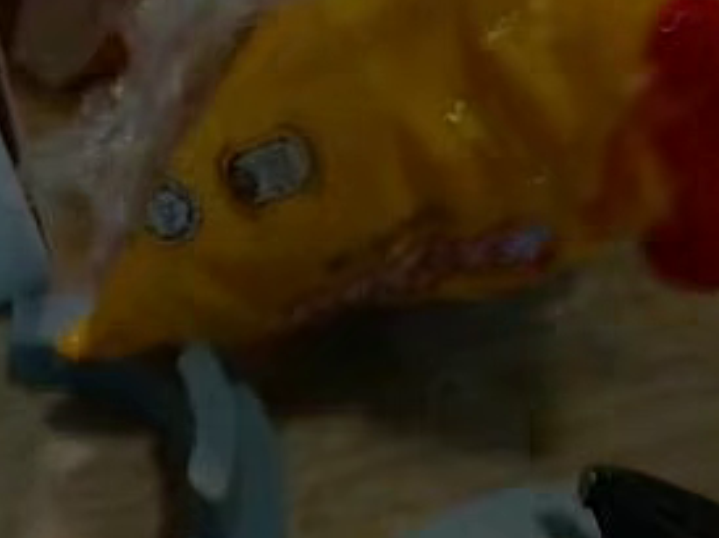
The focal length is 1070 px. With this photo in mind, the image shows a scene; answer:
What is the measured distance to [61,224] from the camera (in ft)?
0.455

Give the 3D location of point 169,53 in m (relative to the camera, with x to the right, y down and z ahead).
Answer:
(-0.020, -0.023, 0.114)

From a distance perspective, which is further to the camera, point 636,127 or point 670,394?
point 670,394

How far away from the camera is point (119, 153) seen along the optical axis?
12.1cm

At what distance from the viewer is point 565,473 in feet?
0.404

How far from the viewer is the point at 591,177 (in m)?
0.101

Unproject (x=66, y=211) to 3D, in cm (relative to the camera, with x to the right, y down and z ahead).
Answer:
(-3.9, -0.8, 13.9)

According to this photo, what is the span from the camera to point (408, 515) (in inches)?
4.67

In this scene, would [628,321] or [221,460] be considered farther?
[628,321]

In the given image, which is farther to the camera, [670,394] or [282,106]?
[670,394]

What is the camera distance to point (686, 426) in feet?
0.421

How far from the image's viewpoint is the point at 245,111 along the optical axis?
0.106 meters

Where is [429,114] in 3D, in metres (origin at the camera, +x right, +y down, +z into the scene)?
(0.006, -0.014, 0.101)

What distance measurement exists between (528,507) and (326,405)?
26 millimetres

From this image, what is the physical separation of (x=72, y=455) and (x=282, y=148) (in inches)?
1.86

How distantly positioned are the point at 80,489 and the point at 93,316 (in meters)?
0.021

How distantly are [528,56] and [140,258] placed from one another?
0.149 feet

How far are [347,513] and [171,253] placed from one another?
3.5 cm

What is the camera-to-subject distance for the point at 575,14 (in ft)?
0.314

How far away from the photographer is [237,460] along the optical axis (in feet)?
0.361
